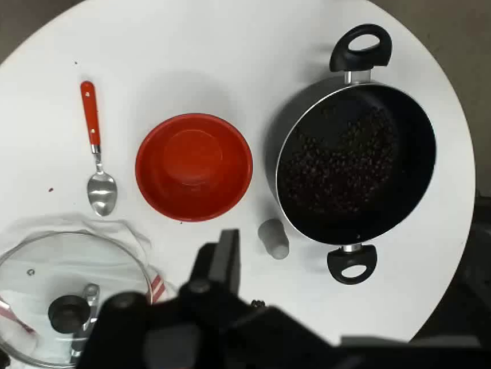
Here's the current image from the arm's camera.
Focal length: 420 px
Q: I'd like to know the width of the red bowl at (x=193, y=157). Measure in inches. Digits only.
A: 6.3
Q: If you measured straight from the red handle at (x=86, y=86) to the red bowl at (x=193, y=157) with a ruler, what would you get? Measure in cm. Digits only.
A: 17.1
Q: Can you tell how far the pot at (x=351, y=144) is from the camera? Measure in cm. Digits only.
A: 68.0
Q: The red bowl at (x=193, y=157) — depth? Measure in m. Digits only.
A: 0.633
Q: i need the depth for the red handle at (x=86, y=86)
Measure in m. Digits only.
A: 0.555
